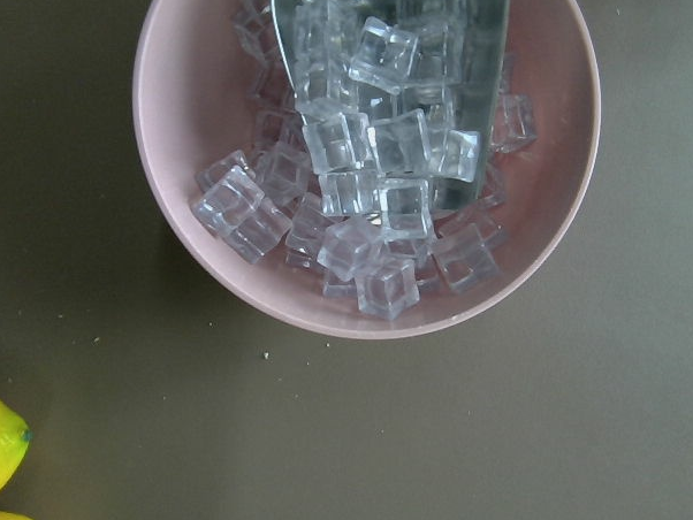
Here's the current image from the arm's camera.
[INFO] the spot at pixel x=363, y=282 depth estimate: 25cm
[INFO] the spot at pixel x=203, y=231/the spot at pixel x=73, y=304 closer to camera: The spot at pixel x=203, y=231
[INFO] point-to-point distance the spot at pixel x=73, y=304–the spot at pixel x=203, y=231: 12cm
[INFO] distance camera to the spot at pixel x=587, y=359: 33cm
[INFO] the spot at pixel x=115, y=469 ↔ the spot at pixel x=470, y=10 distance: 31cm
